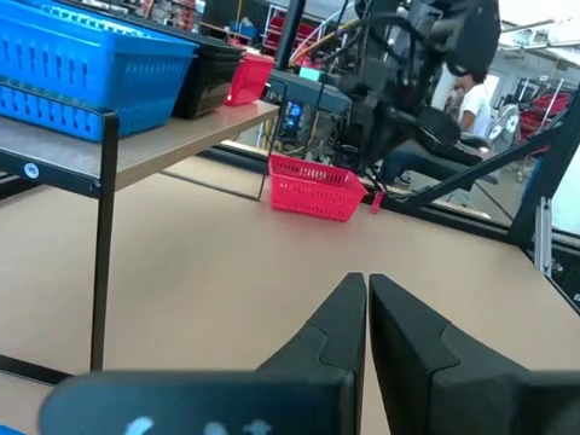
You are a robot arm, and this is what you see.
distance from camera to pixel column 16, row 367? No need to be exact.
28 cm.

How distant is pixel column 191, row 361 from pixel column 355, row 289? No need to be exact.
I'd say 26 cm.

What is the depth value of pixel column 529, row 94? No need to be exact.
347 cm or so.

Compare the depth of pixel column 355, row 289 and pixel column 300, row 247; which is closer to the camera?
Pixel column 355, row 289 is closer.

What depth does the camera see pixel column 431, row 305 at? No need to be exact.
47 cm, roughly.

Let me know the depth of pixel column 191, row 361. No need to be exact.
Around 31 cm.

